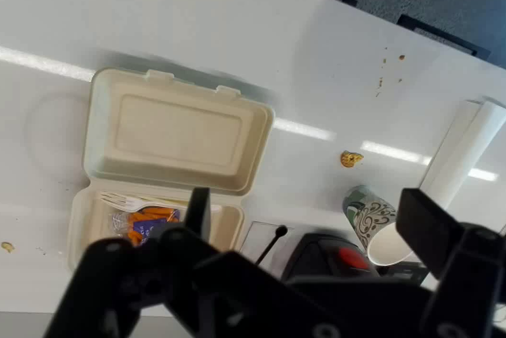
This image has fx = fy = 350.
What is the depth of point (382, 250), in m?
0.501
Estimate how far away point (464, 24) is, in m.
1.231
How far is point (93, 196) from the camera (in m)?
0.491
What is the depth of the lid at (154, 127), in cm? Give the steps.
Actual span ≈ 22.7 cm
Endpoints: (88, 119), (265, 141)
Span in pixels = √((265 − 88)² + (141 − 119)²) = 178 px
Depth = focal length × actual span ÷ span in pixels = 350 × 22.7 ÷ 178 = 44.6 cm
